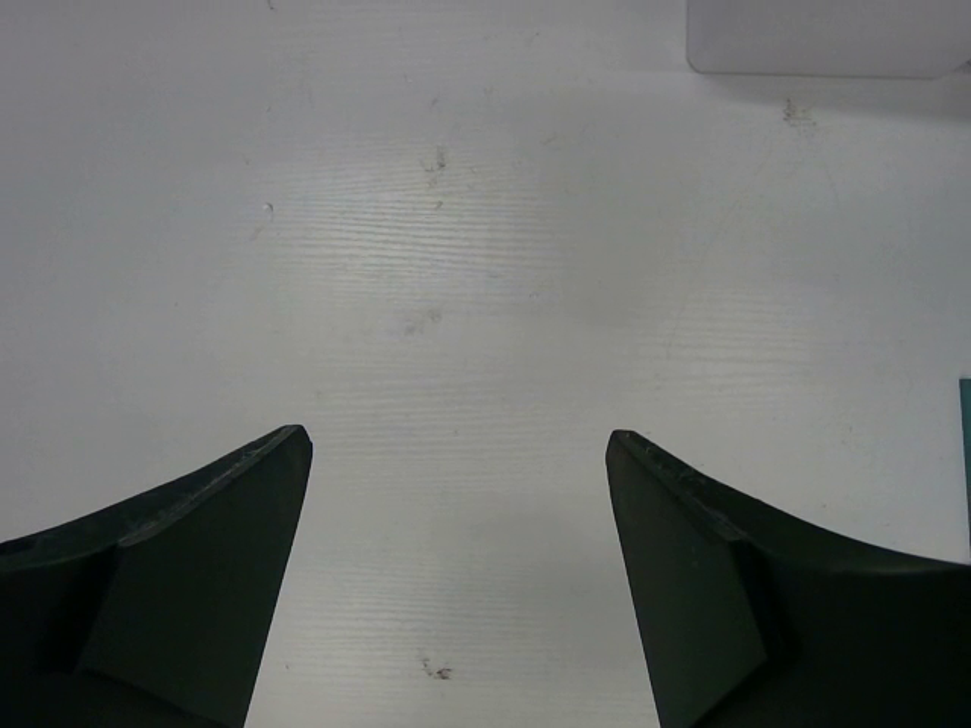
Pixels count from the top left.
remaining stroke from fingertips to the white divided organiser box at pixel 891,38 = 0.218 meters
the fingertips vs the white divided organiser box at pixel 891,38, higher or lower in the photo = lower
